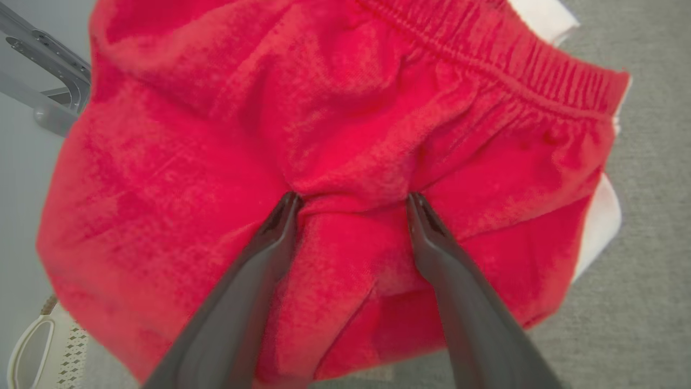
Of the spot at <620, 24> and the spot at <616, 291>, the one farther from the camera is the spot at <620, 24>.
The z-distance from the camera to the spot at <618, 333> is 8.3 cm.
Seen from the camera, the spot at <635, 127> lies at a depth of 10.5 cm.
